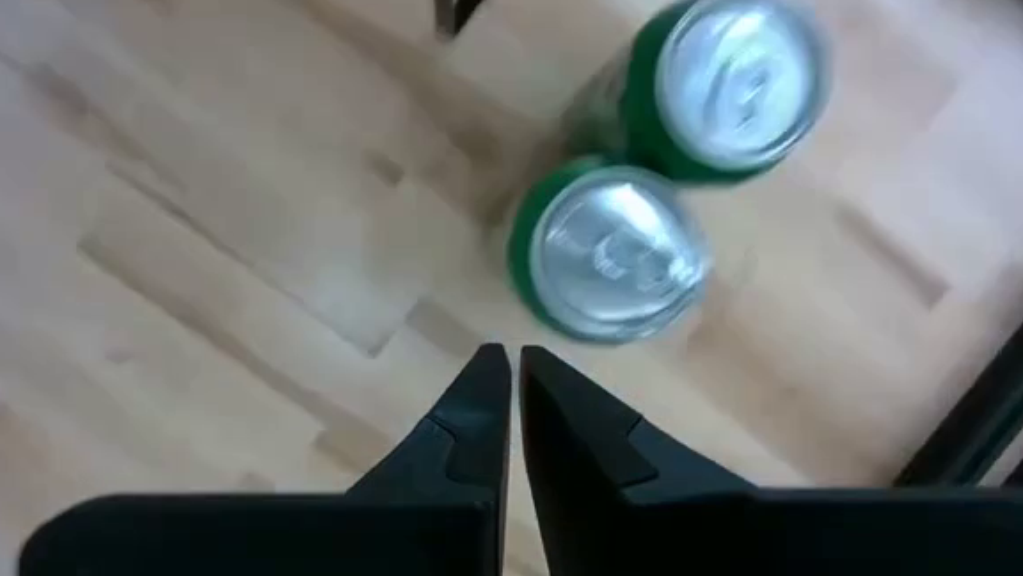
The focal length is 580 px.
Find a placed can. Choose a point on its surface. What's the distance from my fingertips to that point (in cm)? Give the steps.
Where the fingertips would meet: at (526, 372), depth: about 10.9 cm
Placed can: at (606, 251), depth: about 17.9 cm
Ahead = object depth - fingertip depth = 17.9 - 10.9 = 7.0 cm
Right of the fingertips: about 3.2 cm
Down from the fingertips: about -2.5 cm
Distance = sqrt(ahead^2 + right^2 + down^2) = sqrt(7.0^2 + 3.2^2 + (-2.5)^2) = 8.1 cm
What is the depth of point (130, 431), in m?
0.301
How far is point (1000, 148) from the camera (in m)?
0.306
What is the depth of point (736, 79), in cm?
17.7
